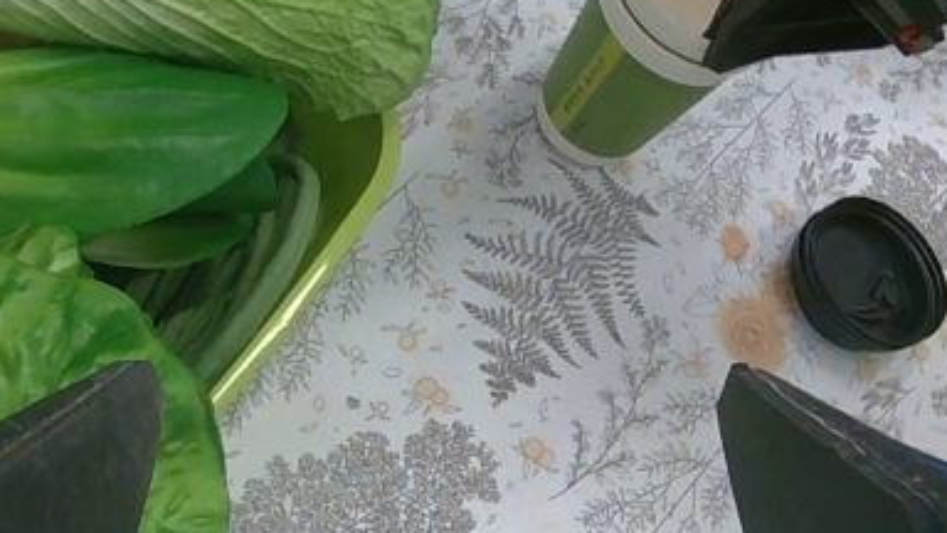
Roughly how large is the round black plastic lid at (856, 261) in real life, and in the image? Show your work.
Physical size ≈ 9.0 cm
Edges: (826, 207), (904, 347)
Size in pixels = √((904 - 826)² + (347 - 207)²) = 160 px
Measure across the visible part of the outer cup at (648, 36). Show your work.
Physical size ≈ 7.3 cm
Edges: (588, 3), (722, 77)
Size in pixels = √((722 - 588)² + (77 - 3)²) = 153 px
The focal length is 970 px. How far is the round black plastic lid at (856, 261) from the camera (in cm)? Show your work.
Depth = focal length × physical size / size in pixels = 970 × 9.0 / 160 = 54.6 cm
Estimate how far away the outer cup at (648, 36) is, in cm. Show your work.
Depth = focal length × physical size / size in pixels = 970 × 7.3 / 153 = 46.3 cm
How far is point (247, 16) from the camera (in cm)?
34.4
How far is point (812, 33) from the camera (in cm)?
39.3
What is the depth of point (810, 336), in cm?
55.2
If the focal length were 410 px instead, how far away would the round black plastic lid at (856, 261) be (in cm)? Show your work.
Depth = focal length × physical size / size in pixels = 410 × 9.0 / 160 = 23.1 cm
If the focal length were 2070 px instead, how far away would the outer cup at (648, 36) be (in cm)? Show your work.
Depth = focal length × physical size / size in pixels = 2070 × 7.3 / 153 = 98.8 cm
